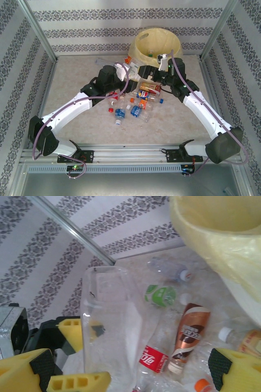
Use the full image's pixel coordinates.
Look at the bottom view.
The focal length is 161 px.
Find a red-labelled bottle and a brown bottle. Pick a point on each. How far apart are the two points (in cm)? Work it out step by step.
Red-labelled bottle: pixel (153, 359), depth: about 37.7 cm
Brown bottle: pixel (189, 335), depth: about 35.4 cm
Difference across the image: about 10.0 cm
Depth difference = 37.7 - 35.4 = 2.3 cm
Total distance = sqrt(difference across the image^2 + depth difference^2) = sqrt(10.0^2 + 2.3^2) = 10.3 cm
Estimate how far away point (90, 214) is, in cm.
65.2
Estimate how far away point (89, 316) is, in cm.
14.5
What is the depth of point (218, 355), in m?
0.086
